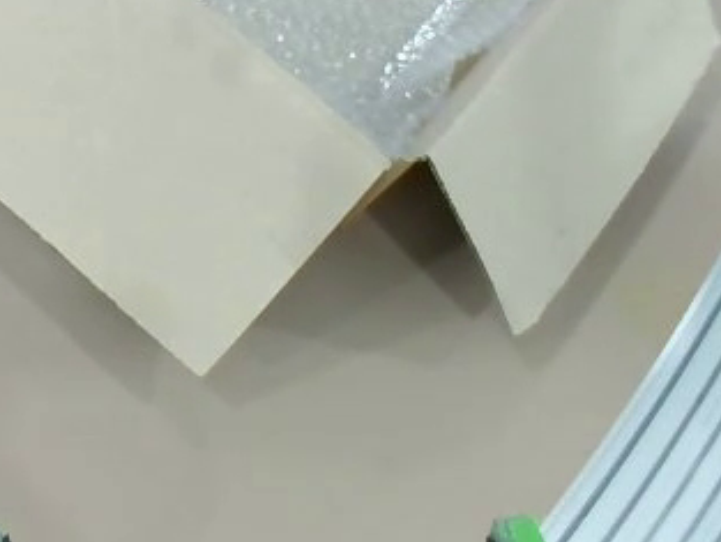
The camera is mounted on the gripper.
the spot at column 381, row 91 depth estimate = 43 centimeters
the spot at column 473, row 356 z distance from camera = 43 centimeters
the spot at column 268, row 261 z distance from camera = 35 centimeters
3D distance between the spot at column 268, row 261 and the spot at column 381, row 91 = 13 centimeters
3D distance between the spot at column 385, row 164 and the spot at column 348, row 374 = 13 centimeters
